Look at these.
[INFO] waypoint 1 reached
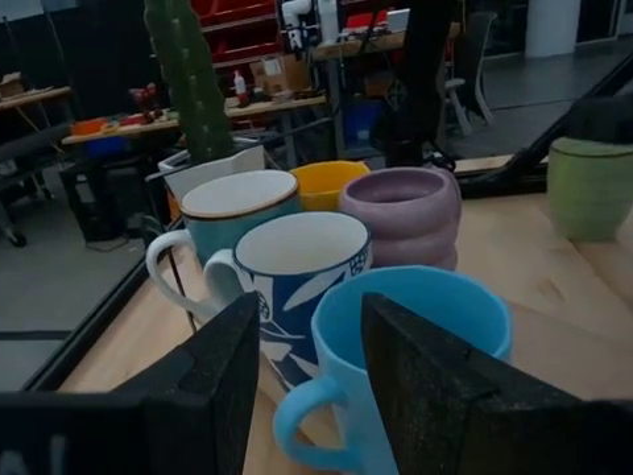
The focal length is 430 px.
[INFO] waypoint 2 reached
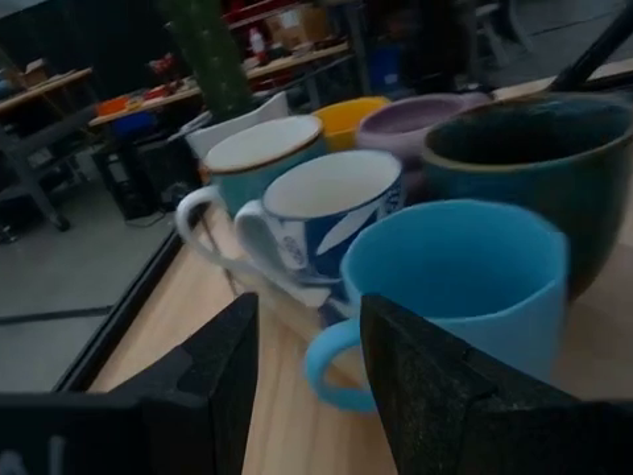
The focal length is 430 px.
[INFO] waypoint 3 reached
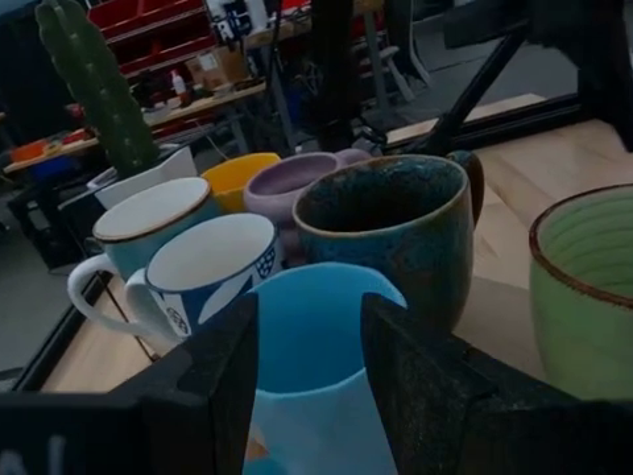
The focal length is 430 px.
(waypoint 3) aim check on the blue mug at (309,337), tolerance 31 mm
no

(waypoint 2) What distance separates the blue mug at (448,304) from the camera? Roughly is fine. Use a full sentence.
From where the picture was taken, the blue mug at (448,304) is about 225 mm away.

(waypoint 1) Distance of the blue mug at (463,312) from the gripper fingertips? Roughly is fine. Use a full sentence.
Distance from the claw tips to the blue mug at (463,312) is estimated at 123 mm.

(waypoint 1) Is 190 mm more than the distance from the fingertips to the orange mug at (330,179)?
no

